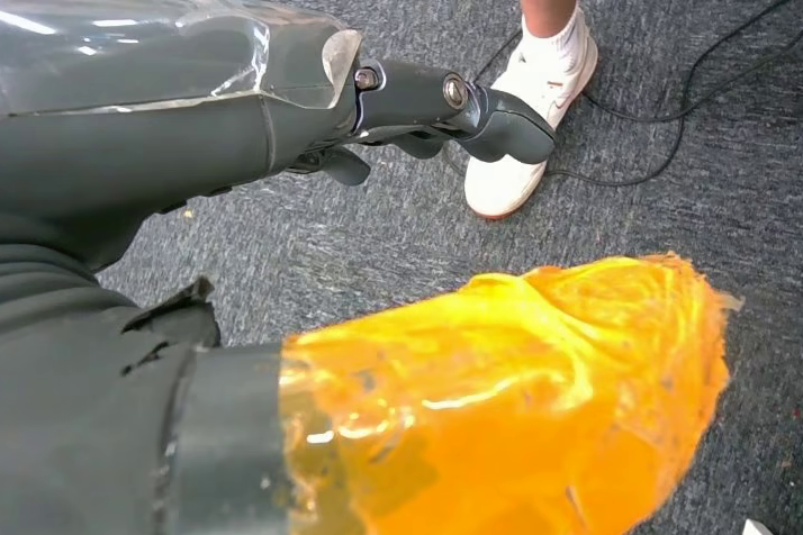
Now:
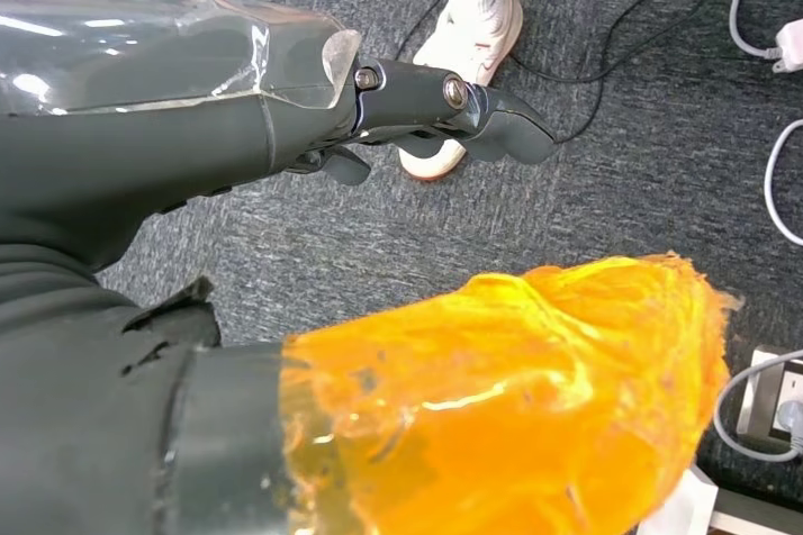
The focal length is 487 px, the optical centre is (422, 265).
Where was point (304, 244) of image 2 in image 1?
[365, 278]
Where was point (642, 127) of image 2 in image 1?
[728, 169]
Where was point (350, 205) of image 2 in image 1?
[412, 240]
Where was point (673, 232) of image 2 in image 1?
[762, 283]
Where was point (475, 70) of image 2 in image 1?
[546, 108]
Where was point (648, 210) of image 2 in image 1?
[733, 258]
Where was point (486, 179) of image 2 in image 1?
[553, 219]
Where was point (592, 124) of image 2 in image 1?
[670, 164]
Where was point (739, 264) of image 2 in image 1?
out of view
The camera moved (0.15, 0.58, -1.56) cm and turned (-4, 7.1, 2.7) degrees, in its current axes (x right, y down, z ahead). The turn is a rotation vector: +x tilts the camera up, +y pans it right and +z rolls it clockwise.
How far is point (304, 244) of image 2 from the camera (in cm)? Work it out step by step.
Same point in image 1: (365, 278)
Lens distortion: small
With the camera's turn undone = (365, 278) rotated by (4, -7.1, -2.7) degrees = (302, 248)
Parallax in y = 248 - 244 = 4 px, too small to triangulate
Estimated depth ~ 72.9 cm
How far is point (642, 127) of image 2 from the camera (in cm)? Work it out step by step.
Same point in image 1: (728, 169)
Lens distortion: small
With the camera's turn undone = (728, 169) rotated by (4, -7.1, -2.7) degrees = (648, 128)
Parallax in x = 648 - 642 = 6 px, too small to triangulate
Estimated depth ~ 62.8 cm
